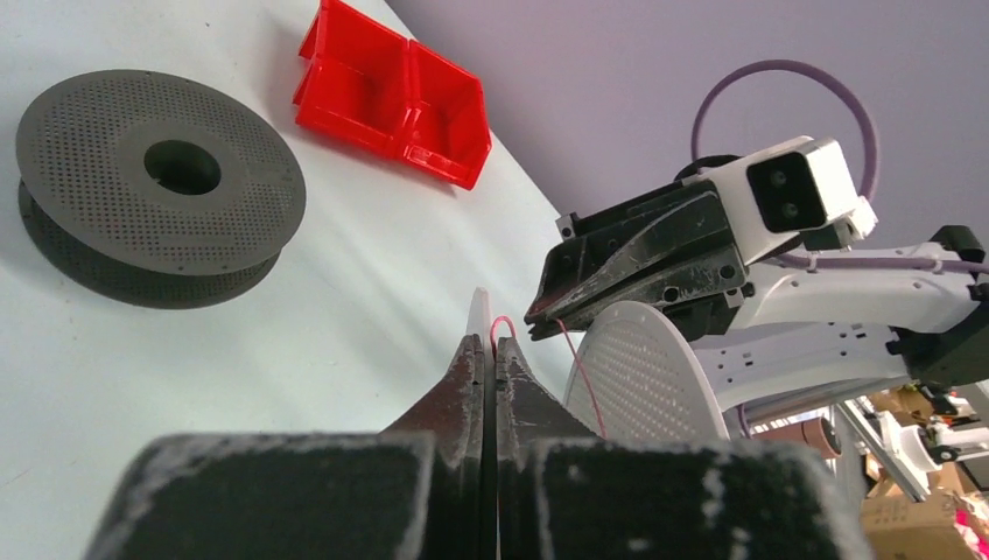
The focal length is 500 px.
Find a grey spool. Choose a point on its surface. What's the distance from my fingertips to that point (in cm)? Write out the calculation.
Where the fingertips would meet: at (492, 344), depth ≈ 14.9 cm
Grey spool: at (162, 193), depth ≈ 38.7 cm
Forward = object depth - fingertip depth = 38.7 - 14.9 = 23.8 cm
Right of the fingertips ≈ -26.0 cm
Down from the fingertips ≈ -8.7 cm
Straight-line distance = √(forward² + right² + down²) = √(23.8² + (-26.0)² + (-8.7)²) = 36.3 cm
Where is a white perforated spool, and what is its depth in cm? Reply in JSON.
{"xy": [633, 327], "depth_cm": 20.4}
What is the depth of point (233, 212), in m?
0.416
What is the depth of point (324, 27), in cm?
58.1
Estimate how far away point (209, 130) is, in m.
0.439
